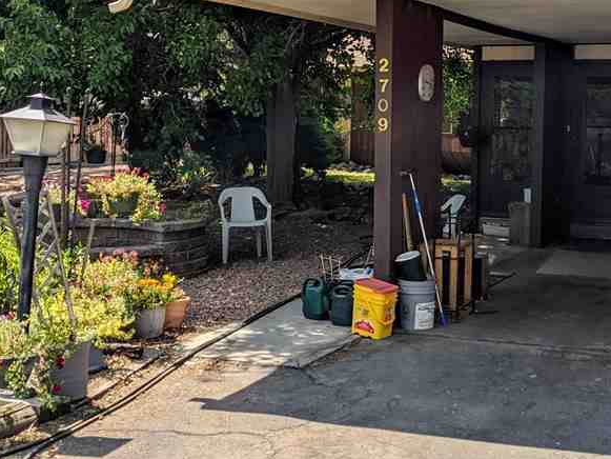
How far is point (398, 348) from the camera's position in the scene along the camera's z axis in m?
6.79

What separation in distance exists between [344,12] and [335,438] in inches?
183

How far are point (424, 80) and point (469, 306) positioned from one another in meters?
1.85

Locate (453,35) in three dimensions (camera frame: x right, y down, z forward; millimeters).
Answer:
(1581, -2073, 10300)

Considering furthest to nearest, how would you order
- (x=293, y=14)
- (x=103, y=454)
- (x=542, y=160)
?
(x=542, y=160), (x=293, y=14), (x=103, y=454)

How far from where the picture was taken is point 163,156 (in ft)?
41.4

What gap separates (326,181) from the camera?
53.2 ft

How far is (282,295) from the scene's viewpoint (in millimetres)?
8550

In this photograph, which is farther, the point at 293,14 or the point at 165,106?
the point at 165,106

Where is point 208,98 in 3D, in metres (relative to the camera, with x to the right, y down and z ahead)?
(-1.33, -1.82, 13.70)

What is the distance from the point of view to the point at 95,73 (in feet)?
33.2

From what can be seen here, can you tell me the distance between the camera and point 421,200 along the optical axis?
26.1ft

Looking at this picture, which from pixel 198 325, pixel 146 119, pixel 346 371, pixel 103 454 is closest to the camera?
pixel 103 454

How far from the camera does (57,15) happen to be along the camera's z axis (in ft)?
34.7

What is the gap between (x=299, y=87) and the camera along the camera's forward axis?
13.8 metres

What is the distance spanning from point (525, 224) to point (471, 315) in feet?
11.8

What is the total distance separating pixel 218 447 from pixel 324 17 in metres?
5.24

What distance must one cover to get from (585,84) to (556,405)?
673 centimetres

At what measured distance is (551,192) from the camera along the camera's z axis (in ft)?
36.4

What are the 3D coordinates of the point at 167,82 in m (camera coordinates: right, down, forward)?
(-1.67, -1.80, 12.15)

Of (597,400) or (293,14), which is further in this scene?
(293,14)

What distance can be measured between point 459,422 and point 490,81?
281 inches

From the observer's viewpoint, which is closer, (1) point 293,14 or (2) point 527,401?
(2) point 527,401
